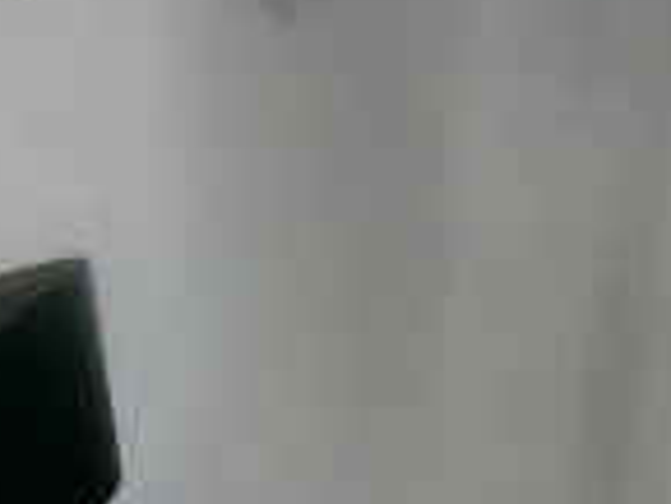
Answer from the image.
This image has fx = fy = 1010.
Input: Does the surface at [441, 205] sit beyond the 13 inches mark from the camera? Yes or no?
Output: no
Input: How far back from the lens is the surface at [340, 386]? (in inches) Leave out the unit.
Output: 11.1
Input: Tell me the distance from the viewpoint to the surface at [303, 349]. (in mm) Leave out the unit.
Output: 282
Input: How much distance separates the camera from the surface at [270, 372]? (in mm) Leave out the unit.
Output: 287
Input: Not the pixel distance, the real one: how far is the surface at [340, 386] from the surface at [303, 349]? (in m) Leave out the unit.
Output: 0.015
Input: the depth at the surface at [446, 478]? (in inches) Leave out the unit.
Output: 11.1
